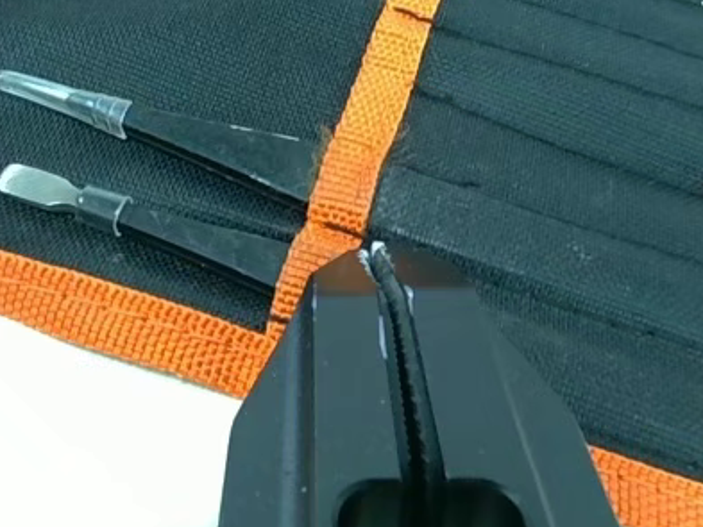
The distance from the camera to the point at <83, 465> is 93 millimeters.
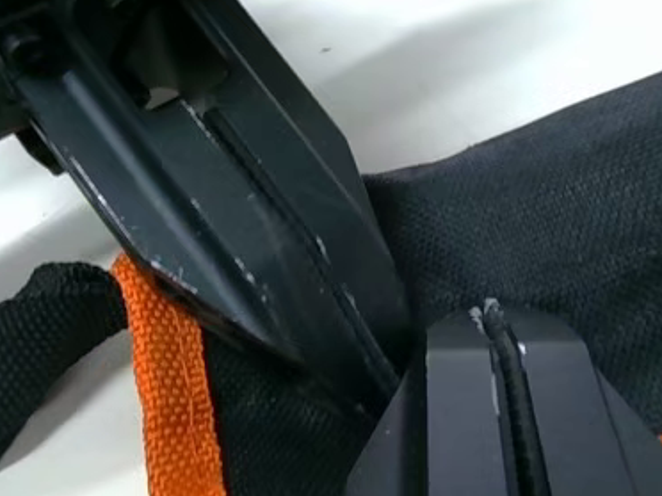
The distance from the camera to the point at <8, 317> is 116 millimeters.
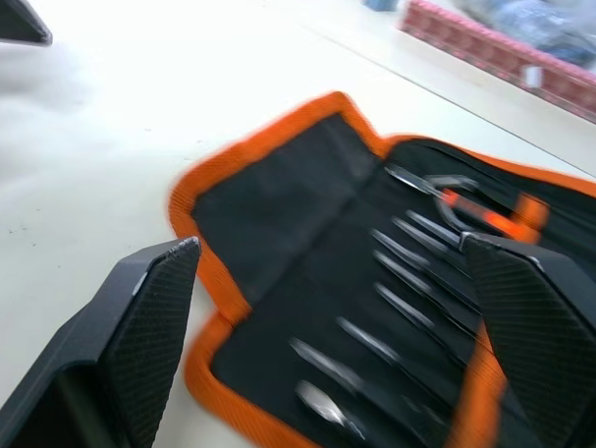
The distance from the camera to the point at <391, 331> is 141 millimeters.
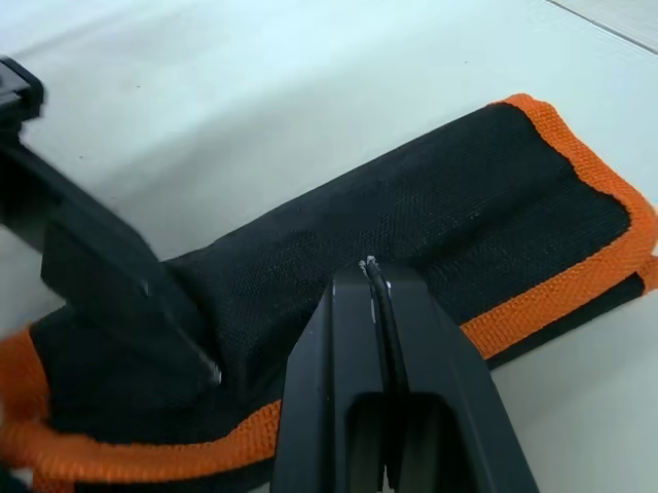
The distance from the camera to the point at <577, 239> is 108 millimeters.
